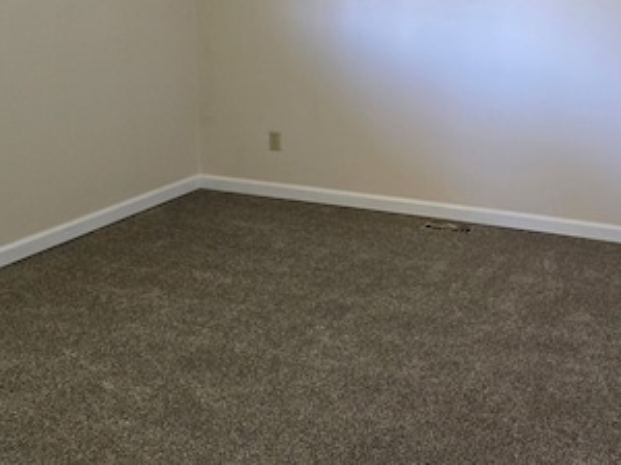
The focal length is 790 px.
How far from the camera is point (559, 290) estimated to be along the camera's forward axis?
3282 mm

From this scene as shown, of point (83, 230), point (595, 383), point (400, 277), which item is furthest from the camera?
point (83, 230)

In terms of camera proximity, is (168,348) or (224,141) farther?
(224,141)

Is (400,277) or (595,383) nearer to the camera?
(595,383)

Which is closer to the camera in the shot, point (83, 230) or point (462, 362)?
point (462, 362)

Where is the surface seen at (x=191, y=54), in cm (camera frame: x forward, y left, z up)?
(465, 68, 103)

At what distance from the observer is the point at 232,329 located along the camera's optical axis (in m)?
3.11

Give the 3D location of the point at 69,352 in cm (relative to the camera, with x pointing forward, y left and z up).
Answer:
(301, 82, -41)

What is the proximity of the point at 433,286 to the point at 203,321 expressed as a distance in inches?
37.4

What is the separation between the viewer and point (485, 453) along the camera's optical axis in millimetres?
2278

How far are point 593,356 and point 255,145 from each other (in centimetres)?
254

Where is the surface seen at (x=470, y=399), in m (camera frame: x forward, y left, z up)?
(2.54, -0.51, -0.53)

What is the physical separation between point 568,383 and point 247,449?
1.04 meters

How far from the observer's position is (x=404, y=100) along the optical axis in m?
4.17

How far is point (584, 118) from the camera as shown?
146 inches

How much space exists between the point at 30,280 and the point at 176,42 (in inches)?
62.8

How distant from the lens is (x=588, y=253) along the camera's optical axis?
145 inches

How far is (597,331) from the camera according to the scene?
2910 millimetres

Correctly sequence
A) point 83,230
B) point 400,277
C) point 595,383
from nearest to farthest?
point 595,383, point 400,277, point 83,230

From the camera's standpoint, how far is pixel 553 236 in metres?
3.92

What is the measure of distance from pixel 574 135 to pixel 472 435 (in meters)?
1.94

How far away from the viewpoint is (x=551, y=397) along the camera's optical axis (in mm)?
2517

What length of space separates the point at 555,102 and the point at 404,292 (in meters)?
1.27
